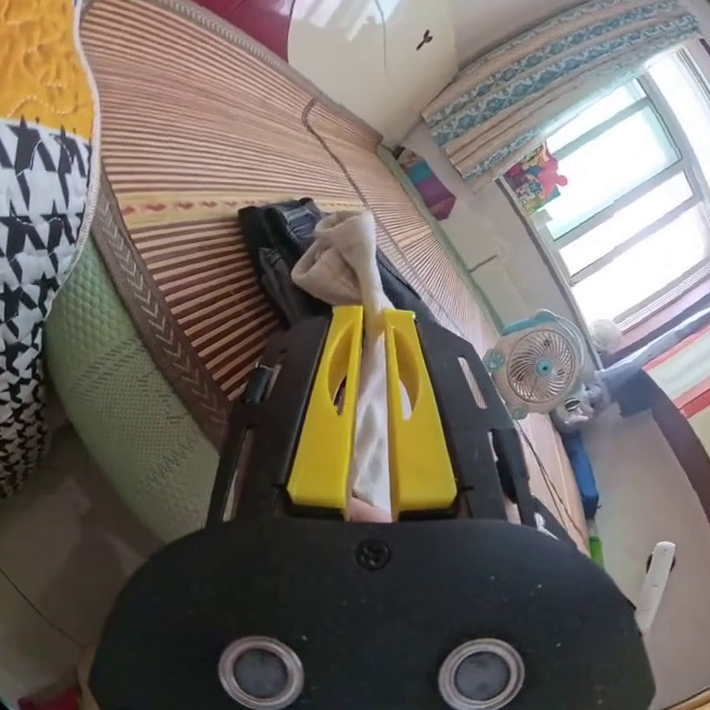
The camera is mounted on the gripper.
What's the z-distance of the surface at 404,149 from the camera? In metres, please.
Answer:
1.77
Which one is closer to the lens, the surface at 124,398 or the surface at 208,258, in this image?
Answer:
surface at 124,398
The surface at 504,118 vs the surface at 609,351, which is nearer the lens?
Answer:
surface at 504,118
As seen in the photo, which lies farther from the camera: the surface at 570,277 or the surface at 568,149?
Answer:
surface at 570,277
